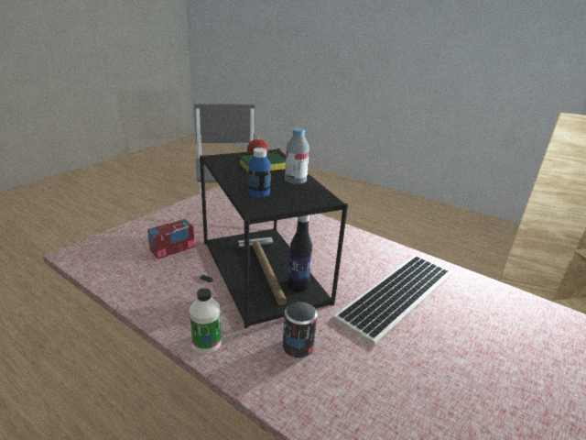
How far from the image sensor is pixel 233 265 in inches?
48.46

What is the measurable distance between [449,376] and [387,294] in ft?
0.916

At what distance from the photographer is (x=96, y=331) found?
2.047 m

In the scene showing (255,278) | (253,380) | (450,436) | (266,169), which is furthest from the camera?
(255,278)

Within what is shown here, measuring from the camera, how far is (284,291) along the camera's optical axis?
1136 mm

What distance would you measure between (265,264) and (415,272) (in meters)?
0.455

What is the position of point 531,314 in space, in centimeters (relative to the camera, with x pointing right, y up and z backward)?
(65.8, -26.1, -112.8)

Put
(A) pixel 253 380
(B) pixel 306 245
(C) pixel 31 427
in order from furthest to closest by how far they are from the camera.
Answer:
(C) pixel 31 427, (B) pixel 306 245, (A) pixel 253 380

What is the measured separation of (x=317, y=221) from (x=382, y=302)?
50.5 cm

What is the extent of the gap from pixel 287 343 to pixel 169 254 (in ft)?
1.773

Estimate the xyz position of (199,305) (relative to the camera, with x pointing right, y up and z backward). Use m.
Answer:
(-0.205, -0.187, -0.894)

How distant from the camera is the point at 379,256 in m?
1.349

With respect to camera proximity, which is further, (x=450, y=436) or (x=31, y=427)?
(x=31, y=427)

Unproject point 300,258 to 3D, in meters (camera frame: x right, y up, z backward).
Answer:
(0.021, -0.100, -1.079)

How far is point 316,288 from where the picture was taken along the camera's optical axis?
115.5 cm

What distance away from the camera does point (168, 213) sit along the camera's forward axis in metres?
1.528

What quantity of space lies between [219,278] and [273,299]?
191mm

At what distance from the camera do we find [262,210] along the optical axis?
0.922 meters

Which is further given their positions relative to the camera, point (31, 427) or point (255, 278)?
point (31, 427)

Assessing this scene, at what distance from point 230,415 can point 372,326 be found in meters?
0.958

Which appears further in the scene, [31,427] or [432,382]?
[31,427]

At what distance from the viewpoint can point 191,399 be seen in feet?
5.693

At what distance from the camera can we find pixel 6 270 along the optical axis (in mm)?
2435
